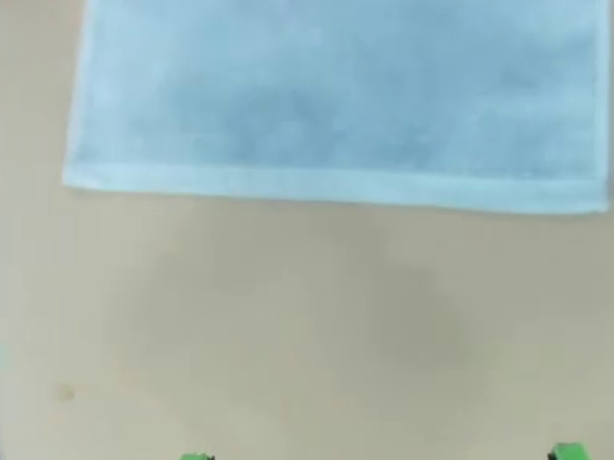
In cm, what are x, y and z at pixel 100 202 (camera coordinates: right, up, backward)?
(-14.2, 2.1, -39.0)

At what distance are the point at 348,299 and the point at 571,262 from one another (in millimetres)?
129

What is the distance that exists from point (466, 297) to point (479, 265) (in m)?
0.020

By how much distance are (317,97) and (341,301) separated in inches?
4.67

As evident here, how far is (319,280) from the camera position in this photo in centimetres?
34.3

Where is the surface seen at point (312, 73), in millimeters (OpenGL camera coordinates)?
(2, 91, -333)

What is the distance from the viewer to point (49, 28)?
0.396 metres

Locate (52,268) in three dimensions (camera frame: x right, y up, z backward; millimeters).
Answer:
(-190, -24, -410)

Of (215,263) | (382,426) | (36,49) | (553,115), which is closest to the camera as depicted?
(553,115)

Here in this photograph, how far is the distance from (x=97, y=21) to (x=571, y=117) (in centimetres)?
31.3

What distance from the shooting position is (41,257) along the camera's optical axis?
0.413m

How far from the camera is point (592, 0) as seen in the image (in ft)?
0.915

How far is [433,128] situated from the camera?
1.029 feet

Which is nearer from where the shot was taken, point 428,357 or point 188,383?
point 428,357

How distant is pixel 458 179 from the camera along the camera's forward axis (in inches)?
12.27

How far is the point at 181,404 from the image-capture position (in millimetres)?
384

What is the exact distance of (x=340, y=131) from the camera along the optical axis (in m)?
0.330

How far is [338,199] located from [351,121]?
0.045 metres

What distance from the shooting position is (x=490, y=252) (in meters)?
0.309

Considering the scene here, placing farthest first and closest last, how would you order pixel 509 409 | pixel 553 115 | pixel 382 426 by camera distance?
1. pixel 382 426
2. pixel 509 409
3. pixel 553 115

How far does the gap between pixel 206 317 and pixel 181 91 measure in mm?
144

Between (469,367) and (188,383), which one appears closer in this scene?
(469,367)

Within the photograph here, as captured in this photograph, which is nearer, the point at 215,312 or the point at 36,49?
the point at 215,312
